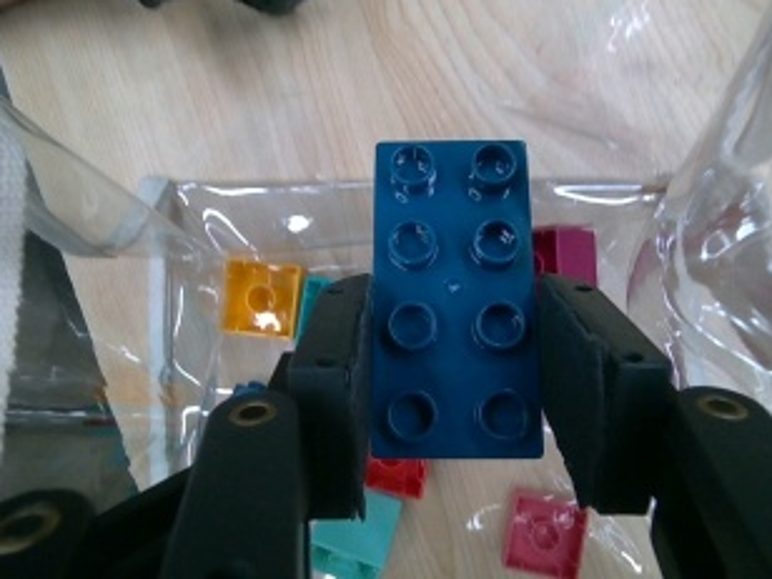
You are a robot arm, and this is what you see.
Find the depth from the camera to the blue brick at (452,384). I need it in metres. 0.110 m
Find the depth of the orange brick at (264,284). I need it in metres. 0.230 m
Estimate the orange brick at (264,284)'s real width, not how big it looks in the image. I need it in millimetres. 33 mm
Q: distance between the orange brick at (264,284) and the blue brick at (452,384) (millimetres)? 141 mm
